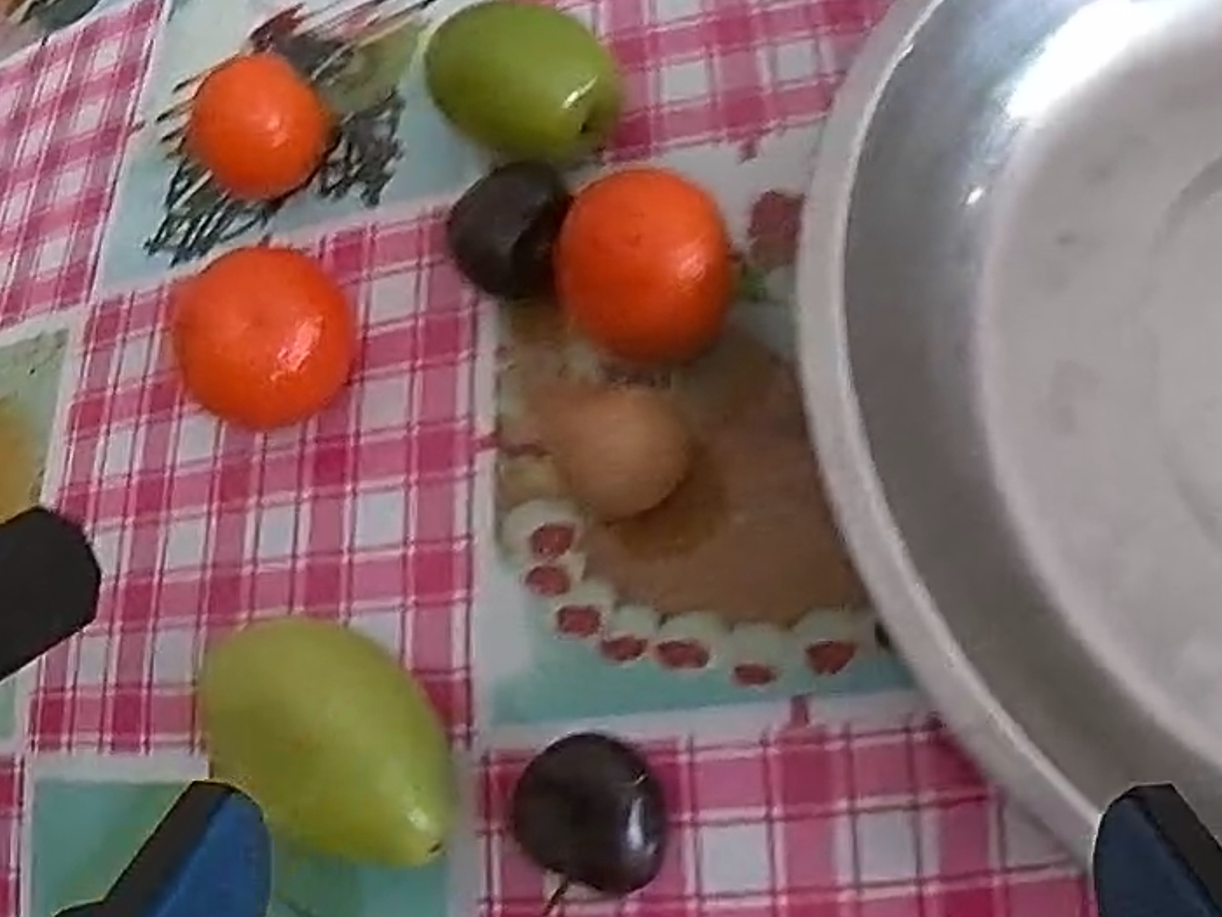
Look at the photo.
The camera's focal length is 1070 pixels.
Width across the dark cherry at x=587, y=814, please. In inches, please.
=> 1.1
Guess how far the dark cherry at x=587, y=814 is from the lens. In inches, please.
=> 6.6
